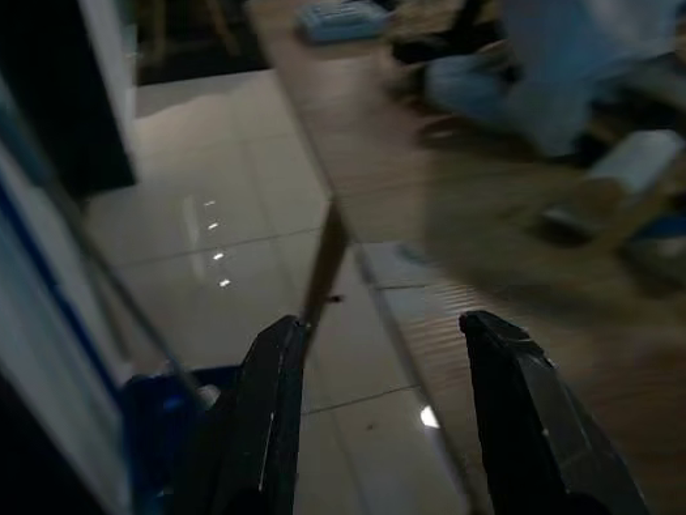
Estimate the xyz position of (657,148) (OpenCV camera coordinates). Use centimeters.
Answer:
(18.0, -6.2, 30.5)

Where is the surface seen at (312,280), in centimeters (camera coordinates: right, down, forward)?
(-4.8, 3.6, 86.2)

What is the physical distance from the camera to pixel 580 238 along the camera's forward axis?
28.7 centimetres

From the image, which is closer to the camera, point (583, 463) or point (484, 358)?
point (583, 463)

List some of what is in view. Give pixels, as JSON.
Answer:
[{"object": "tiled floor", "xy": [224, 238]}]

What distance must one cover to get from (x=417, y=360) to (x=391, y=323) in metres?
0.026

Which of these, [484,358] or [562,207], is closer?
[484,358]

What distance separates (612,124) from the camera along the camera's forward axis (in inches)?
15.50

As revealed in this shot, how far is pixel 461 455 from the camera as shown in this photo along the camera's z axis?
0.200 m

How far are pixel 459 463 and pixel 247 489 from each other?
15.4cm

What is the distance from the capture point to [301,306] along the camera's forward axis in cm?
115.7

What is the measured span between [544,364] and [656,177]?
10.40 inches

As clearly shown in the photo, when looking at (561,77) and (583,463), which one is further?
(561,77)

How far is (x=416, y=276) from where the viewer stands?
0.265 metres

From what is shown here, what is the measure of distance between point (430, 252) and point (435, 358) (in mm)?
66

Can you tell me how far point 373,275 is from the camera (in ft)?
0.878

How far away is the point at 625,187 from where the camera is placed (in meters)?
0.282

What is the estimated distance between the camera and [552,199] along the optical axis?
1.021ft
